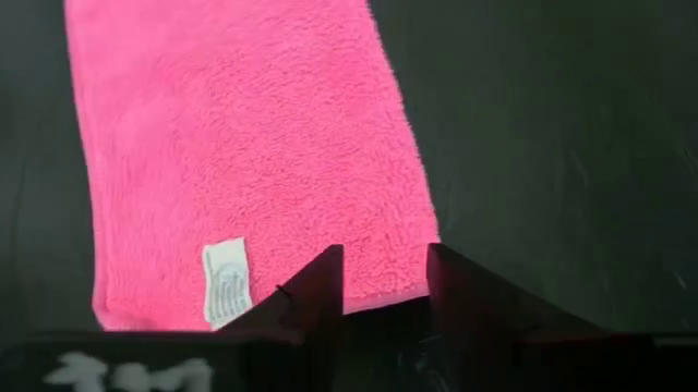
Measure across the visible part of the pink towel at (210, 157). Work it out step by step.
Actual size ≈ 15.9 cm
Endpoints: (88, 169), (413, 139)
Apparent size = √((413 - 88)² + (169 - 139)²) = 326 px
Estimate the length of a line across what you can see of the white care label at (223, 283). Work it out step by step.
Actual size ≈ 1.9 cm
Endpoints: (207, 285), (249, 281)
Apparent size = √((249 - 207)² + (285 - 281)²) = 42 px
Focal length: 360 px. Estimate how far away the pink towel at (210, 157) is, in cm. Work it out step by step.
Depth = focal length × actual size / apparent size = 360 × 15.9 / 326 = 17.6 cm
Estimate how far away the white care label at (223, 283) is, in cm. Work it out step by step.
Depth = focal length × actual size / apparent size = 360 × 1.9 / 42 = 16.3 cm
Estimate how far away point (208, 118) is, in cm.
16.7
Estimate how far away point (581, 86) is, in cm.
15.8
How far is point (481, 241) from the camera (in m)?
0.150
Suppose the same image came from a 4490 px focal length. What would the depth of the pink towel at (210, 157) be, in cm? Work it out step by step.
Depth = focal length × actual size / apparent size = 4490 × 15.9 / 326 = 219.0 cm
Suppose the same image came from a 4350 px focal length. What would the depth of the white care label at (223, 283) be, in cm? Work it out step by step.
Depth = focal length × actual size / apparent size = 4350 × 1.9 / 42 = 196.8 cm
